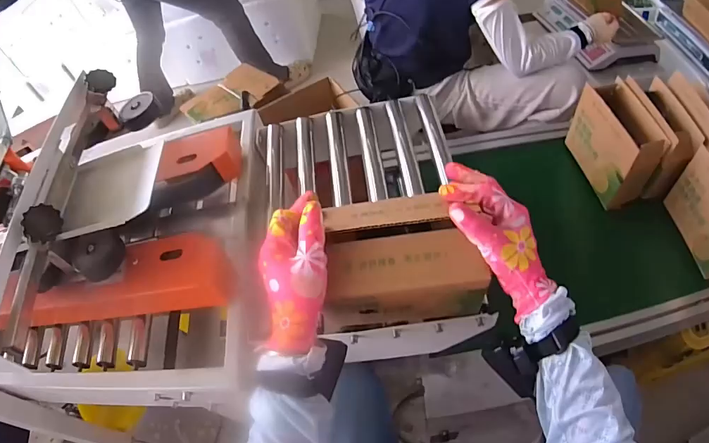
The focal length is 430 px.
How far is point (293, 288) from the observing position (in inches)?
15.16

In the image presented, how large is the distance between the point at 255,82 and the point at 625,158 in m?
1.003

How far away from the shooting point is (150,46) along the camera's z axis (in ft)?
4.684

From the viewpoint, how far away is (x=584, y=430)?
13.68 inches

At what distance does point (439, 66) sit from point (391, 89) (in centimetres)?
14.4

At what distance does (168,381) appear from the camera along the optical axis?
512 millimetres

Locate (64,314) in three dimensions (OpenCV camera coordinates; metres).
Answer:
(-0.466, 0.144, 0.575)

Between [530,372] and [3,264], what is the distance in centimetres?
62.0

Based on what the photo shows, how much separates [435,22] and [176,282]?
81.3cm

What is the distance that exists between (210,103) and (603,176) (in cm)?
108.4

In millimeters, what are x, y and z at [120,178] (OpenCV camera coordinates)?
(-332, -70, 558)

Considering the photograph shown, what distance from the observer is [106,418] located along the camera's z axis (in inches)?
33.00

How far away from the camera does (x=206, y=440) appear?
98.6 cm

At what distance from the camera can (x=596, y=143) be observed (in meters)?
0.734

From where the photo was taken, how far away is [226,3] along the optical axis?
1323 millimetres

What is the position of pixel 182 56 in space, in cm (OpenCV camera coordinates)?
(-72.9, -76.1, 172.3)

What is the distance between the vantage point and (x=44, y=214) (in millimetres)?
446
